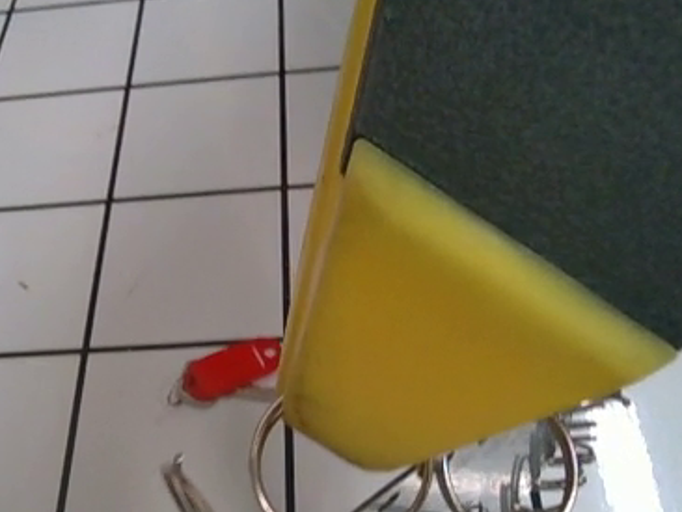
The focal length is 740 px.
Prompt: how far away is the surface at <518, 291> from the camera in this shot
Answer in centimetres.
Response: 6.9 centimetres

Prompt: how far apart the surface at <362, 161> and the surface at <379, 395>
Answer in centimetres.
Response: 2.8 centimetres

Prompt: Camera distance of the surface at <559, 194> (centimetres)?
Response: 6.9 centimetres

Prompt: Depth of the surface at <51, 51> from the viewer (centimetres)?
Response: 50.2 centimetres

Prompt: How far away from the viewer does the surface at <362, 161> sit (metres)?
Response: 0.068 metres

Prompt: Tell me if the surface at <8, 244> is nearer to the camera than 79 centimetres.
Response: Yep

